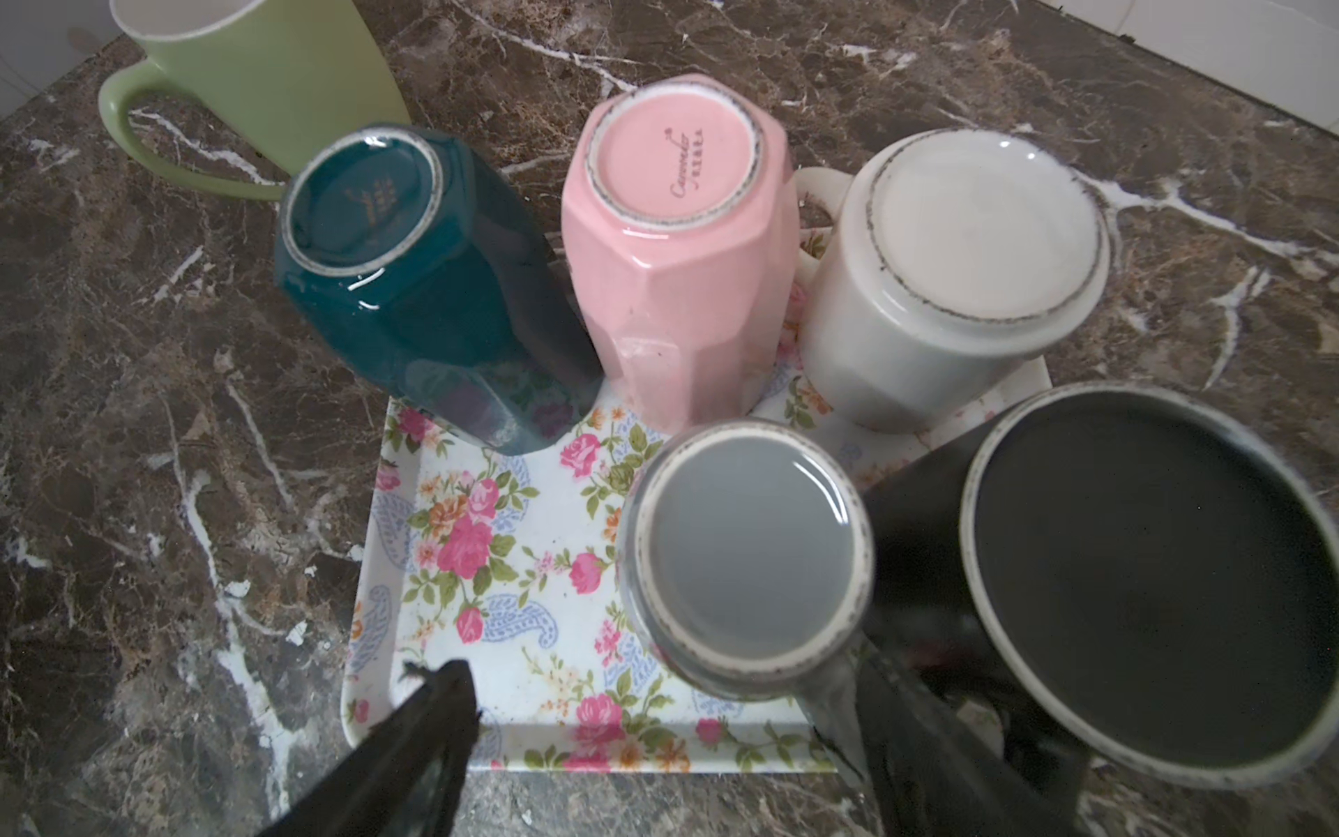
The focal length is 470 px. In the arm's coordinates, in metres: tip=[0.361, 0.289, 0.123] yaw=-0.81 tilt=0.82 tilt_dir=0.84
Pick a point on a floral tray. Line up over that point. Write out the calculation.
Floral tray: at (485, 582)
Spot straight below the gripper: (667, 675)
Error right in the picture ≈ -0.089 m
Error up in the picture ≈ 0.021 m
Picture right, in the arm's axes = (cos(yaw), sin(yaw)) = (cos(-0.81), sin(-0.81)) = (0.689, -0.724)
Picture up, in the arm's axes = (-sin(yaw), cos(yaw)) = (0.724, 0.689)
Move = error right * picture right + error up * picture up = -0.089 * (0.689, -0.724) + 0.021 * (0.724, 0.689) = (-0.046, 0.079) m
Target = tip + move = (0.361, 0.289) + (-0.046, 0.079) = (0.315, 0.368) m
Distance to move = sqrt((-0.046)^2 + 0.079^2) = 0.091 m
Lined up before moving (within 0.02 m)? 0.091 >= 0.02, so no
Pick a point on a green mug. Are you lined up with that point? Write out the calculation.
Green mug: at (281, 65)
Spot straight below the gripper: (667, 675)
Error right in the picture ≈ -0.162 m
Error up in the picture ≈ 0.212 m
Picture right, in the arm's axes = (cos(yaw), sin(yaw)) = (cos(-0.81), sin(-0.81)) = (0.689, -0.724)
Picture up, in the arm's axes = (-sin(yaw), cos(yaw)) = (0.724, 0.689)
Move = error right * picture right + error up * picture up = -0.162 * (0.689, -0.724) + 0.212 * (0.724, 0.689) = (0.042, 0.263) m
Target = tip + move = (0.361, 0.289) + (0.042, 0.263) = (0.403, 0.552) m
Distance to move = sqrt(0.042^2 + 0.263^2) = 0.266 m
Lined up (within 0.02 m)? 0.266 >= 0.02, so no
